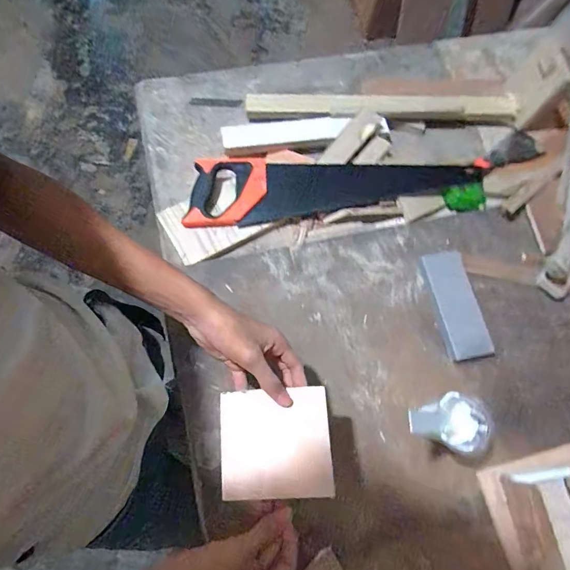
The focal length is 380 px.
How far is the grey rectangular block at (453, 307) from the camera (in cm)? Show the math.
Edge pixels: (437, 252), (474, 360)
Physical size ≈ 17.6 cm
Size in pixels = √((474 − 437)² + (360 − 252)²) = 114 px
Depth = focal length × physical size / size in pixels = 380 × 17.6 / 114 = 58.7 cm
